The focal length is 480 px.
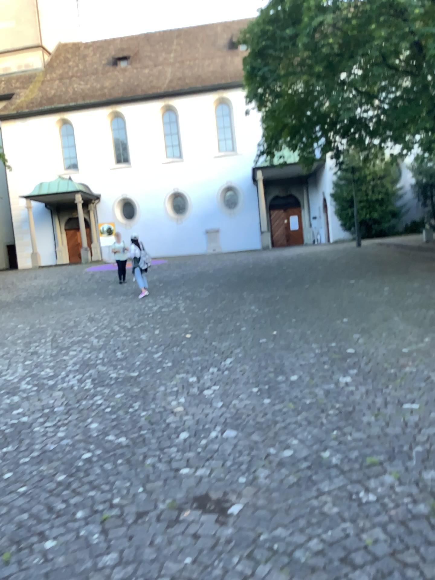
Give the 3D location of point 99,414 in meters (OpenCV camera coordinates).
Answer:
(-1.02, 1.15, 4.20)

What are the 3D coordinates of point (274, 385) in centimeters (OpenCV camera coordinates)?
(54, 95, 448)

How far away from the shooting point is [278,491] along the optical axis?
2693 millimetres

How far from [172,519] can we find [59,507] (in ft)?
2.33

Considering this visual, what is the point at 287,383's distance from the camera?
4.50 meters

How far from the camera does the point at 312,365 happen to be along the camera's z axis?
4.94 m

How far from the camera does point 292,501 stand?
8.48 ft

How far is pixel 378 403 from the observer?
3779 mm

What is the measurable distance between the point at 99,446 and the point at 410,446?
7.13ft

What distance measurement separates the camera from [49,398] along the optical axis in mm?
4699

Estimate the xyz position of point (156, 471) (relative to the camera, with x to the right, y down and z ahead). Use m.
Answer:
(-0.39, 1.21, 3.09)

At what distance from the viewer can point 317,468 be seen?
2.90 meters

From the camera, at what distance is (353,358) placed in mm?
4992

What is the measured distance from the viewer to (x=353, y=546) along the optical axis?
214 cm

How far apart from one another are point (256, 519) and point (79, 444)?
1.72 meters
